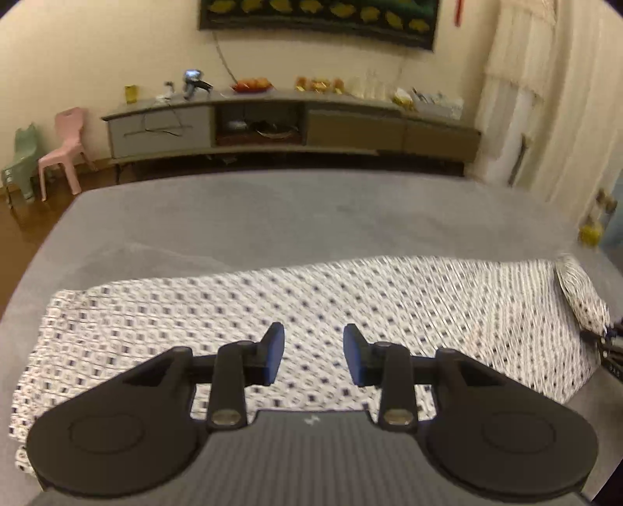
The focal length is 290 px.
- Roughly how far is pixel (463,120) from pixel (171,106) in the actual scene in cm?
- About 196.2 cm.
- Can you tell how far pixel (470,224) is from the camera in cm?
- About 50.0 cm.
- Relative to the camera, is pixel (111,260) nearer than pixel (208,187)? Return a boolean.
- True
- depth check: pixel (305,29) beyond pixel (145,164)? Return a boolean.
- False
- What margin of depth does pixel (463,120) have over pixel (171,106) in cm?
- About 61.9 cm.
